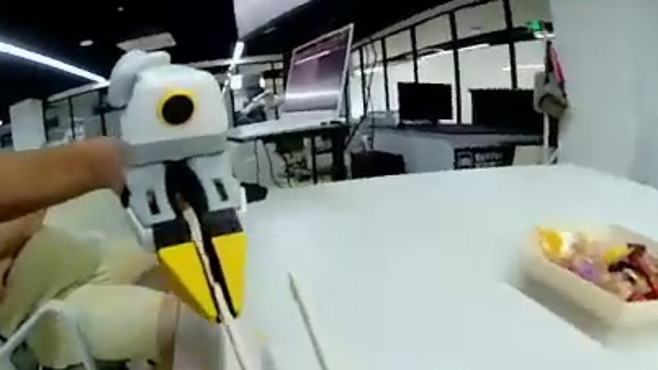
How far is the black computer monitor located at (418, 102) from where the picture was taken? approximately 105.9 inches
